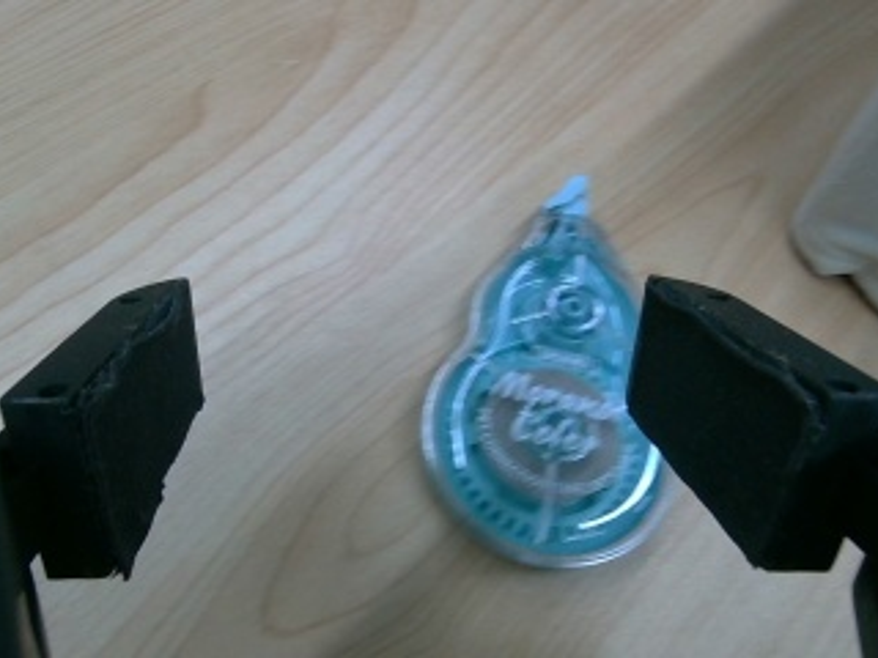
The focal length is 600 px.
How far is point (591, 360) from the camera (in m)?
0.133
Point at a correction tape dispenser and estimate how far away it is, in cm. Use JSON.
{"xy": [544, 459], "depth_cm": 12.2}
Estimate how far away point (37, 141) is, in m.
0.169
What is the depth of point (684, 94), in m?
0.185
